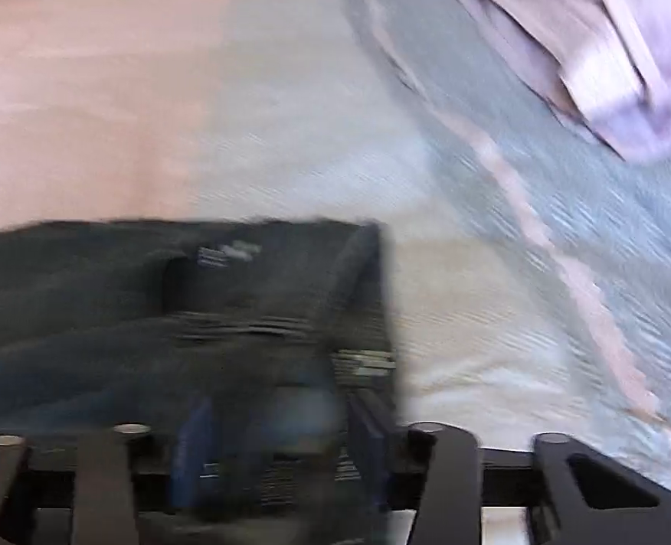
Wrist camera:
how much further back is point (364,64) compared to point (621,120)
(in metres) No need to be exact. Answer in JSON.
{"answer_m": 0.24}
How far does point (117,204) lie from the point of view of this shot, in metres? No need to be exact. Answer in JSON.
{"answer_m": 0.46}
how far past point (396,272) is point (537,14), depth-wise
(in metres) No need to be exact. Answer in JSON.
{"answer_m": 0.25}
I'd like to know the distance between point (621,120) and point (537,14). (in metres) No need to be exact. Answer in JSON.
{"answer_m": 0.24}
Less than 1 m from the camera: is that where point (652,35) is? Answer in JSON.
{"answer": true}
